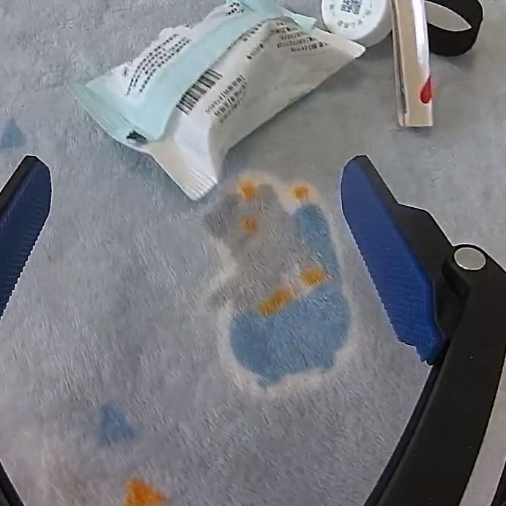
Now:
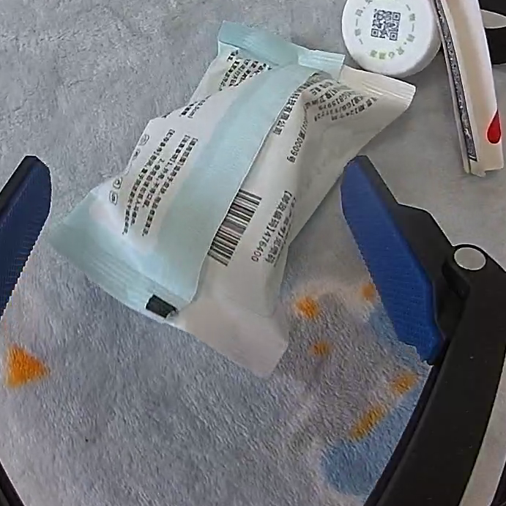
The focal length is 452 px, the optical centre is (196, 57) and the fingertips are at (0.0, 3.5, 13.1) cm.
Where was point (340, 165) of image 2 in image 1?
[294, 91]
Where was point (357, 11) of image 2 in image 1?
out of view
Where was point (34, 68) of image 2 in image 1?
out of view
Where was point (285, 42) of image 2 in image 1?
[276, 6]
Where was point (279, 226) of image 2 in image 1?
[229, 95]
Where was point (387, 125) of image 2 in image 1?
[337, 70]
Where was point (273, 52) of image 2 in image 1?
[263, 7]
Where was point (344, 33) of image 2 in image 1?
[322, 7]
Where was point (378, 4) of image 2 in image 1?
out of view
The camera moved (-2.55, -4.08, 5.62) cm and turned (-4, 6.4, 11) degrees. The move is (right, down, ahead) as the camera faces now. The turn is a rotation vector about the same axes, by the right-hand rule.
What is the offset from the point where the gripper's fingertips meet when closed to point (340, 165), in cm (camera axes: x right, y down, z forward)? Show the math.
In image 1: (294, 91)
Lens distortion: large, but it mostly cancels out here
Without the rotation = (294, 91) rotated by (4, -6.4, -11) degrees = (244, 45)
Parallax in y = 45 - 165 = -120 px
Pixels from centre = 45 - 57 = -12 px
Depth = (focal length * move down - pixels from centre * move ahead) / parallax = (452 * (-4.08) - (-12) * 5.62) / (-120) = (-1844.16 - (-67.44)) / (-120) = -1776.72 / (-120) = 14.8 cm
Right of the camera ≈ 5.0 cm
Down from the camera ≈ 3.7 cm
From the fingertips = (right, down, depth) - fingertips = (5.0, 3.7, 14.8) - (0.0, 3.5, 13.1) = (5.0, 0.2, 1.7) cm
Between the fingers? no
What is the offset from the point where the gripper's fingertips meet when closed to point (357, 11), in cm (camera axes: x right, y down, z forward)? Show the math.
In image 1: out of view, so can't triangulate
Depth by eye ≈ 16.2 cm
Right of the camera ≈ 6.1 cm
Down from the camera ≈ -1.8 cm
From the fingertips = (right, down, depth) - fingertips = (6.1, -1.8, 16.2) - (0.0, 3.5, 13.1) = (6.1, -5.3, 3.1) cm
Between the fingers? no
